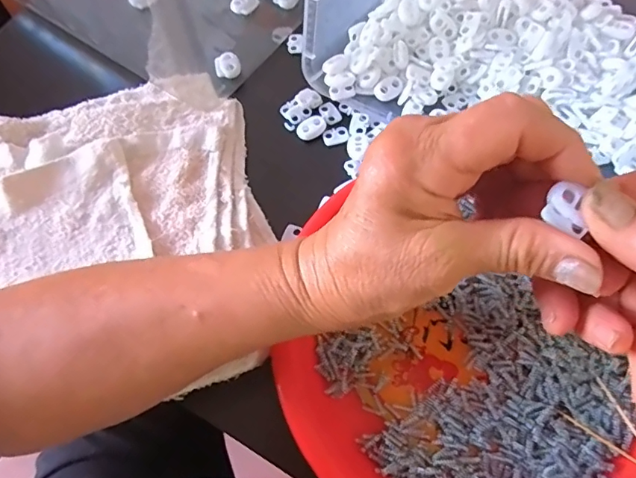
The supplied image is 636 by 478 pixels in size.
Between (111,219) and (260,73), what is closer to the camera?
(111,219)

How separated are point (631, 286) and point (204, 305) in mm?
188

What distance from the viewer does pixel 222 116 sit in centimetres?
35.5

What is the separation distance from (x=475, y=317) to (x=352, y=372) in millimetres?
81

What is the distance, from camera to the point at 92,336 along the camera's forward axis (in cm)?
23.0

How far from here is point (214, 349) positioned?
0.24m

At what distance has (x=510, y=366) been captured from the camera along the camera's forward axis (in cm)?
28.4

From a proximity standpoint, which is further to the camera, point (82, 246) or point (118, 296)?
point (82, 246)

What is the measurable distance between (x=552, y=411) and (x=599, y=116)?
0.653 feet

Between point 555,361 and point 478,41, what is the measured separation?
226 millimetres

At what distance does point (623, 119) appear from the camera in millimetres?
331

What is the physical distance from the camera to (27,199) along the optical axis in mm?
313

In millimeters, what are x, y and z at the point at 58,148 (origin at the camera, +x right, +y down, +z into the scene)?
(-173, -60, 329)

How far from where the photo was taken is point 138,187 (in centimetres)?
32.4

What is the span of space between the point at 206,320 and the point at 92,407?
74 millimetres

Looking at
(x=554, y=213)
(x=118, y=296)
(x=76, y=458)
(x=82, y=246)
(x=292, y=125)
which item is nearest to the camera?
(x=554, y=213)

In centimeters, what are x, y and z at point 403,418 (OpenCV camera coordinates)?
(4.8, 10.0, 27.6)

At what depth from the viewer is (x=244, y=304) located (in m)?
0.22

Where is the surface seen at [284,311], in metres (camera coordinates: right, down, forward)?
(-0.015, 0.033, 0.222)

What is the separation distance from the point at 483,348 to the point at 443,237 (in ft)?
0.44

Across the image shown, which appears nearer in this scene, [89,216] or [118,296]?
[118,296]

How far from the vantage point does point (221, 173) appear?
33.2cm

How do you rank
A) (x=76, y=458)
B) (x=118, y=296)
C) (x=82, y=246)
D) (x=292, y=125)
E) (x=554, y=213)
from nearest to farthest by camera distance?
(x=554, y=213), (x=118, y=296), (x=82, y=246), (x=292, y=125), (x=76, y=458)
